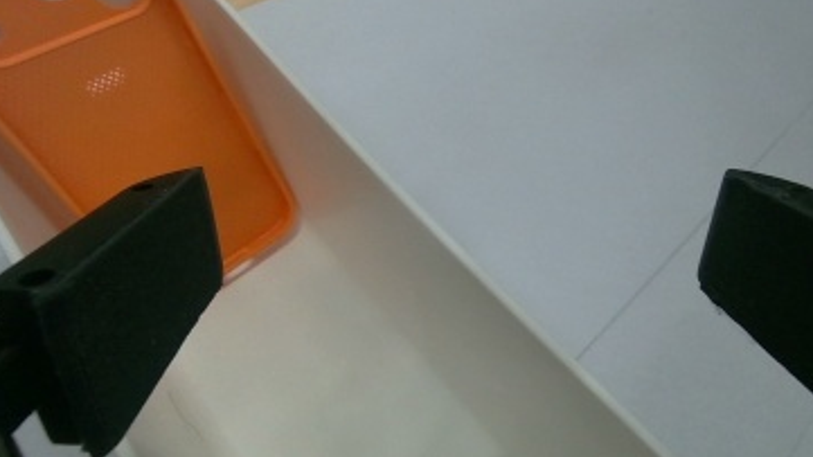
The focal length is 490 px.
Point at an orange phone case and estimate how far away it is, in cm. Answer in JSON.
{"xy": [84, 70], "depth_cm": 17.5}
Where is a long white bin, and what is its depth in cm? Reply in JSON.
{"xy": [365, 381], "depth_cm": 20.8}
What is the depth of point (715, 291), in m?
0.09
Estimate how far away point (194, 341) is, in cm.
20.7
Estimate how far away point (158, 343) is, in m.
0.07
